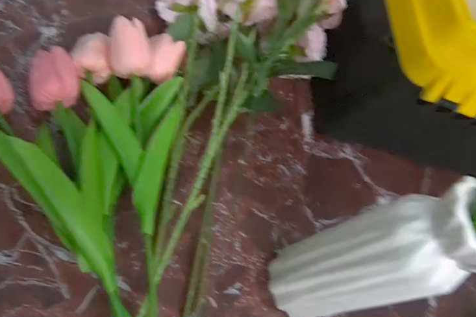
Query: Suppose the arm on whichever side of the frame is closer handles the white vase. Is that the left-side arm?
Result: no
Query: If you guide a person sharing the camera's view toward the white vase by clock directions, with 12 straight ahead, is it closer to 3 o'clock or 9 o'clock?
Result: 3 o'clock
